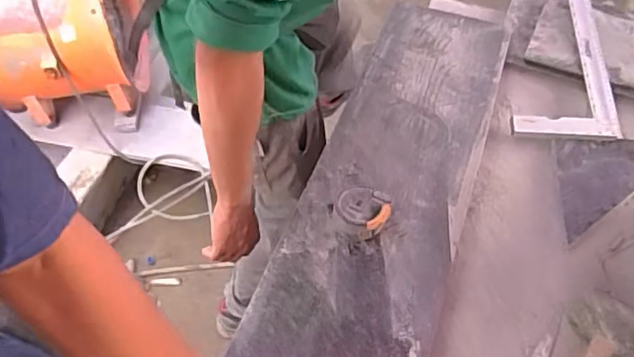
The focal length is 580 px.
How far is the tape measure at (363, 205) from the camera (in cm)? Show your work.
Edges: (334, 208), (392, 208)
True size ≈ 7.7 cm
Apparent size = 392 - 334 = 58 px
Depth = focal length · true size / apparent size = 580 · 7.7 / 58 = 77.0 cm
